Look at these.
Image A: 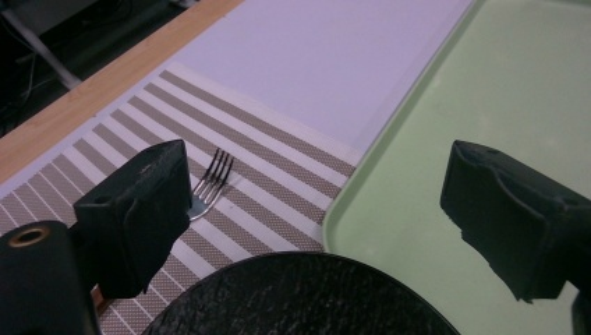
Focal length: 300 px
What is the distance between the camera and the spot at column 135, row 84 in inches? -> 13.4 inches
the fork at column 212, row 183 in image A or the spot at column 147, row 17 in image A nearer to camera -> the fork at column 212, row 183 in image A
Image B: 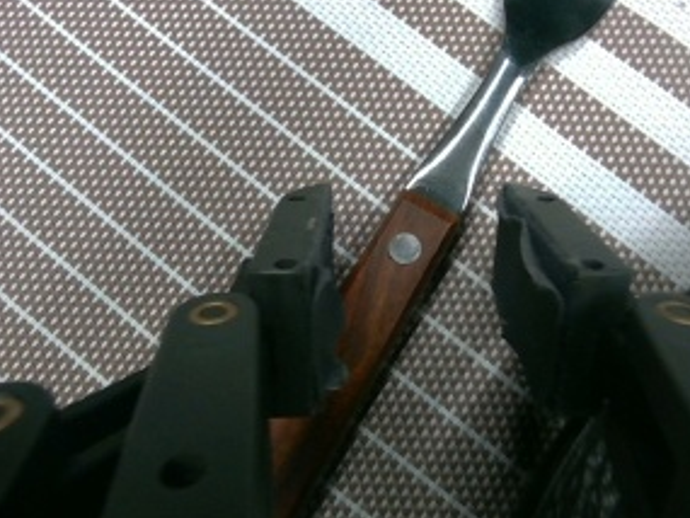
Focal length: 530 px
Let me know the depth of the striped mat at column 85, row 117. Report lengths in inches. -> 4.6 inches
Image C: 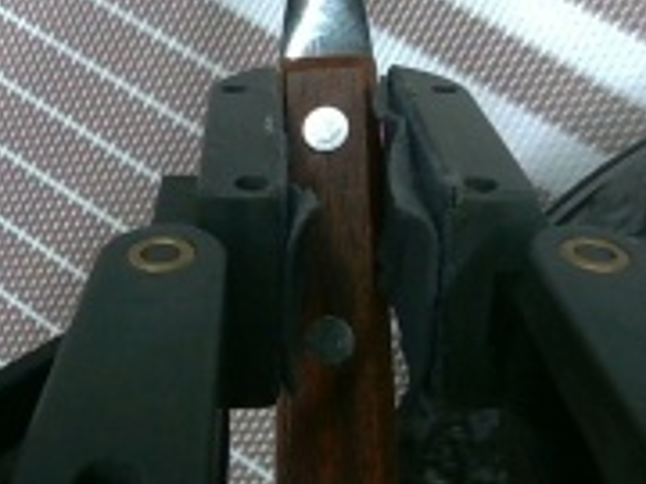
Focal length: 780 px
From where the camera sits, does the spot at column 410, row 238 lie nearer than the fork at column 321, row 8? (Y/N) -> Y
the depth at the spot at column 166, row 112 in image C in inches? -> 6.2 inches
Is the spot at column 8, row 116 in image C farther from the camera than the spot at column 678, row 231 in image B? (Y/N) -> Y
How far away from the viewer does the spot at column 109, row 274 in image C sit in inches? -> 2.8 inches
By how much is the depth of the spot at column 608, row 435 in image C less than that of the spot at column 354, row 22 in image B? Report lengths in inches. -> 2.1 inches
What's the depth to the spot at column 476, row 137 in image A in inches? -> 9.4 inches
